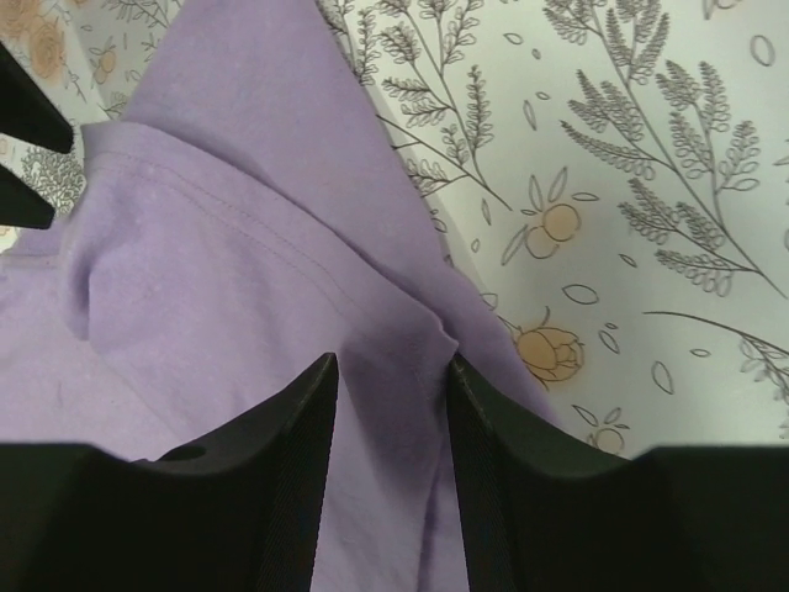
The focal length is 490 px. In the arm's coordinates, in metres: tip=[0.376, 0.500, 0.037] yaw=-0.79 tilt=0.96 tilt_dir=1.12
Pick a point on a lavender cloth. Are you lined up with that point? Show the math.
Lavender cloth: pixel (248, 237)
Where the gripper would land if lowered straight down: (396, 362)
Gap right in the image ≈ -0.055 m
Gap up in the image ≈ 0.042 m
Image right, in the arm's axes = (cos(yaw), sin(yaw)) = (cos(-0.79), sin(-0.79)) = (0.704, -0.710)
Image up, in the arm's axes = (-sin(yaw), cos(yaw)) = (0.710, 0.704)
Move = gap right × image right + gap up × image up = -0.055 × (0.704, -0.710) + 0.042 × (0.710, 0.704) = (-0.009, 0.069) m
Target = tip + move = (0.376, 0.500) + (-0.009, 0.069) = (0.367, 0.569) m
Length of the move = √((-0.009)² + 0.069²) = 0.070 m
Lined up (within 0.02 m)? 0.070 ≥ 0.02, so no
